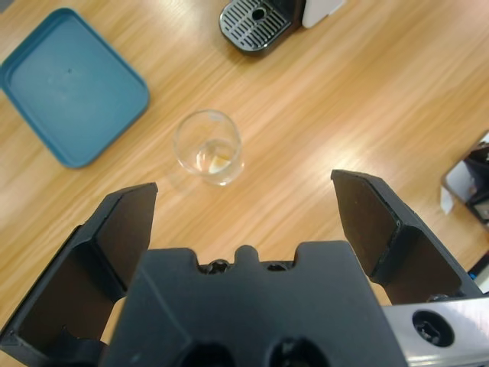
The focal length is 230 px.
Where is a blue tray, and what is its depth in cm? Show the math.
Location: (75, 91)
Endpoints: (31, 127), (112, 48)
Size in the image = sqrt((112 - 31)**2 + (127 - 48)**2) = 113 px
Physical size ~ 17.0 cm
Distance from the camera = focal length * physical size / size in the image = 230 * 17.0 / 113 = 34.6 cm
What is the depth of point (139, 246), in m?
0.099
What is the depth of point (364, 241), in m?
0.092
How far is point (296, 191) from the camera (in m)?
0.308
